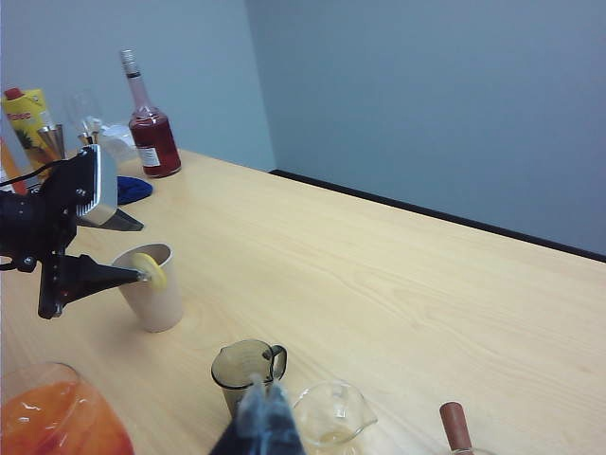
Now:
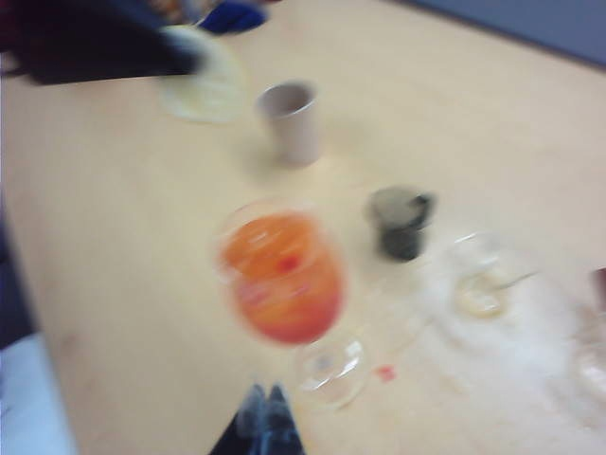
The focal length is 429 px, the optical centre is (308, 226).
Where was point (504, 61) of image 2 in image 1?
[356, 222]
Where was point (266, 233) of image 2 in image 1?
[28, 408]
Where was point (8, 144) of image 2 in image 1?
out of view
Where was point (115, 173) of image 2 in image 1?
out of view
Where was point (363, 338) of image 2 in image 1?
out of view
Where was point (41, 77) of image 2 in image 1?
moved
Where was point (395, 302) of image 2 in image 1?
out of view
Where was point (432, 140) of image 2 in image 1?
[291, 295]
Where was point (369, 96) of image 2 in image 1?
[237, 257]
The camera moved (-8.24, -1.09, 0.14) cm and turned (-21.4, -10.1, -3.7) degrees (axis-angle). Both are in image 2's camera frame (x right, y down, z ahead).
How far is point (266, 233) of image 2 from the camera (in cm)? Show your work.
Match in image 1: (28, 408)
Lens distortion: small
Corrected for the turn = (28, 408) rotated by (21.4, 10.1, 3.7) degrees = (136, 217)
Disparity in x = 136 - 266 = -130 px
Pixels from centre = 136 - 308 = -172 px
Depth = (focal length · move right - pixels from centre · move ahead) / disparity = (429 · (-8.24) - (-172) · 0.14) / (-130) = (-3534.96 - (-24.08)) / (-130) = -3510.88 / (-130) = 27.0 cm
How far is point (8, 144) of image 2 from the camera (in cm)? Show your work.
Match in image 1: out of view, so can't triangulate
Estimated depth ≈ 77.4 cm
